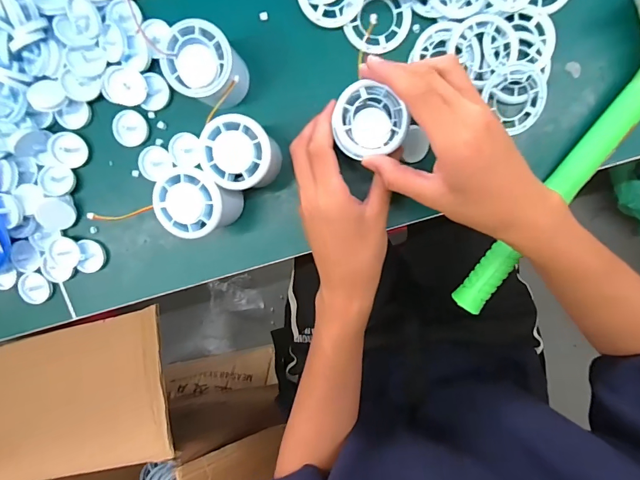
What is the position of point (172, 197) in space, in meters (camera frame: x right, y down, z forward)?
(-0.117, -0.032, 0.329)

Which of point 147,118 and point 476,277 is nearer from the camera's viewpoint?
point 476,277

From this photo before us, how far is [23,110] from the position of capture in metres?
0.391

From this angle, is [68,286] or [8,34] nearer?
[8,34]

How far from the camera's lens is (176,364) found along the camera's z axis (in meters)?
1.133

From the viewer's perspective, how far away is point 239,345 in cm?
115.5

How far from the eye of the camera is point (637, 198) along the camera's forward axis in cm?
85.2

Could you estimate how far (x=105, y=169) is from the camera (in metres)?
0.395

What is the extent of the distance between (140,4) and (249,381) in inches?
33.54

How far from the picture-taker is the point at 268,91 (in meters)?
0.370

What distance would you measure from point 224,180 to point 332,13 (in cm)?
17.2

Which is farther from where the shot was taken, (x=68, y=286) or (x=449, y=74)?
(x=68, y=286)

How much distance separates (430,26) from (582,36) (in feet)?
0.435

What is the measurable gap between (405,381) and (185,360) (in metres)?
0.885

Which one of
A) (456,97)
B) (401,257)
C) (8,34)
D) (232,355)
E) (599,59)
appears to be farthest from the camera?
(232,355)

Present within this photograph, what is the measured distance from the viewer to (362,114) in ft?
0.985

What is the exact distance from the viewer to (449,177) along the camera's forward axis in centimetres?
25.9

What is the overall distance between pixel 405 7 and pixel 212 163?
21.2 cm

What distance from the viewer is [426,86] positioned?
0.252 metres

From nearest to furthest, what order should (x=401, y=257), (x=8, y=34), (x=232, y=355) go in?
(x=8, y=34) → (x=401, y=257) → (x=232, y=355)

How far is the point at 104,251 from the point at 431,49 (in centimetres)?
36.3

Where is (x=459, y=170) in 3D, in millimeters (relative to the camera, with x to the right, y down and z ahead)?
(94, -45, 249)

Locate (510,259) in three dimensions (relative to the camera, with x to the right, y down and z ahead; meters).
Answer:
(0.176, 0.019, 0.333)
